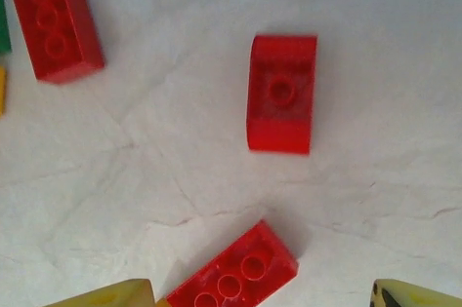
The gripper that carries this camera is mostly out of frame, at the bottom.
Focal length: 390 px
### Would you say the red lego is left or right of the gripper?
left

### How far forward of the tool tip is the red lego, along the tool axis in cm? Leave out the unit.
8

